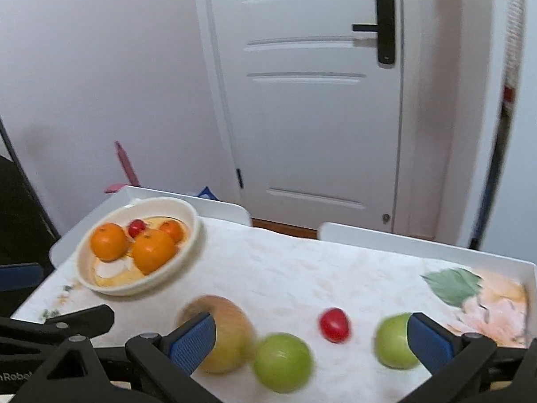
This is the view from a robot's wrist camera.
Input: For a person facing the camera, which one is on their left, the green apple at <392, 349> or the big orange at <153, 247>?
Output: the green apple
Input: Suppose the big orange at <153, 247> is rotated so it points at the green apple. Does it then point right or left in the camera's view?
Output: right
